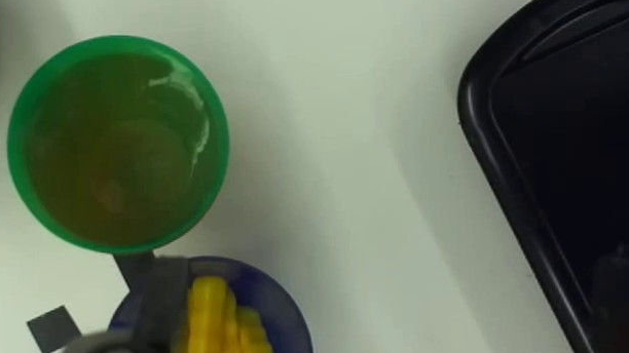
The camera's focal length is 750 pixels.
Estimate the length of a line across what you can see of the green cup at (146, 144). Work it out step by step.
True size ≈ 7.9 cm
Edge pixels: (7, 144), (228, 144)
Apparent size = 228 - 7 = 221 px
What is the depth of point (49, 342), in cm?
35.0
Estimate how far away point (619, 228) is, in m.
0.355
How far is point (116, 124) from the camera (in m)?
0.344
